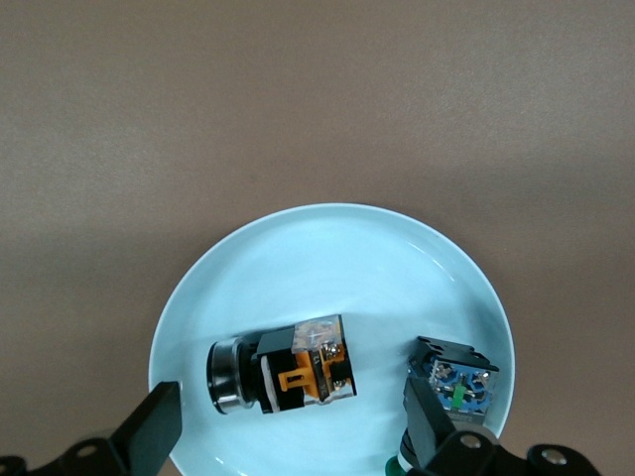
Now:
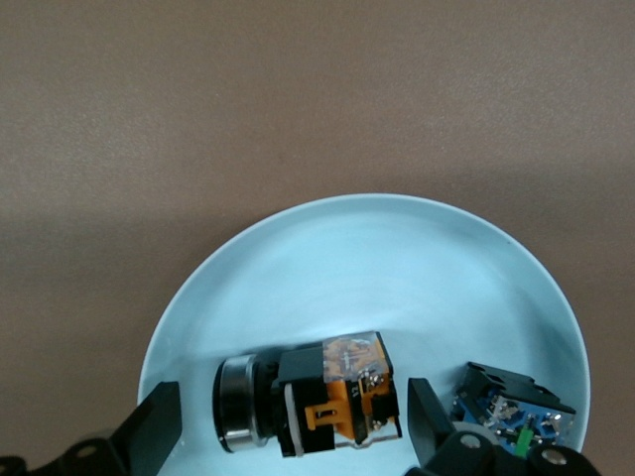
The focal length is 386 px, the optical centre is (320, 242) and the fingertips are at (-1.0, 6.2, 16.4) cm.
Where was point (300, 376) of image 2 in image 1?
[273, 350]
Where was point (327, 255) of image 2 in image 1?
[296, 254]
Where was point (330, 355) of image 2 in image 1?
[300, 334]
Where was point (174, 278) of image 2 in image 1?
[172, 279]
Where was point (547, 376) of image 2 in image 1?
[483, 344]
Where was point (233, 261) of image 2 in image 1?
[219, 262]
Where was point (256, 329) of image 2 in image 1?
[242, 317]
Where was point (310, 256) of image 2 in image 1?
[281, 255]
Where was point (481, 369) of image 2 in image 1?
[427, 341]
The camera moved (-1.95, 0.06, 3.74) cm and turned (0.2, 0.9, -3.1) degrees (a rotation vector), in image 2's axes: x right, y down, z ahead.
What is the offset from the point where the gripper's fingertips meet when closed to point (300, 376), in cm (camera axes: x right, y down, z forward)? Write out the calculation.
Match in image 1: (273, 350)
Lens distortion: small
With the camera's turn undone = (273, 350) rotated by (-0.2, -0.9, 3.1) degrees = (261, 349)
Parallax in x = 261 - 300 = -39 px
Pixels from centre = 261 - 320 = -59 px
Depth = (focal length * move right - pixels from centre * move ahead) / parallax = (386 * (-1.95) - (-59) * 3.74) / (-39) = (-752.7 - (-220.66)) / (-39) = -532.04 / (-39) = 13.6 cm
Right of the camera = (x - centre x) * depth / focal length = (300 - 320) * 13.6 / 386 = -0.7 cm
Down from the camera = (y - centre y) * depth / focal length = (376 - 242) * 13.6 / 386 = 4.7 cm
Offset = (right, down, depth) - fingertips = (-0.7, 4.7, 13.6) - (-1.0, 6.2, 16.4) = (0.3, -1.5, -2.8) cm
If I closed now, would that point be between the fingertips? maybe
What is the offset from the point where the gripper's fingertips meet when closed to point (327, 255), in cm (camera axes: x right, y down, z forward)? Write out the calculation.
Match in image 1: (296, 254)
Lens distortion: small
With the camera's turn undone = (296, 254) rotated by (-0.2, -0.9, 3.1) degrees = (289, 254)
Parallax in x = 289 - 327 = -38 px
Pixels from centre = 289 - 320 = -31 px
Depth = (focal length * move right - pixels from centre * move ahead) / parallax = (386 * (-1.95) - (-31) * 3.74) / (-38) = (-752.7 - (-115.94)) / (-38) = -636.76 / (-38) = 16.8 cm
Right of the camera = (x - centre x) * depth / focal length = (327 - 320) * 16.8 / 386 = 0.3 cm
Down from the camera = (y - centre y) * depth / focal length = (255 - 242) * 16.8 / 386 = 0.6 cm
Offset = (right, down, depth) - fingertips = (0.3, 0.6, 16.8) - (-1.0, 6.2, 16.4) = (1.3, -5.6, 0.4) cm
If I closed now, would that point be between the fingertips? no
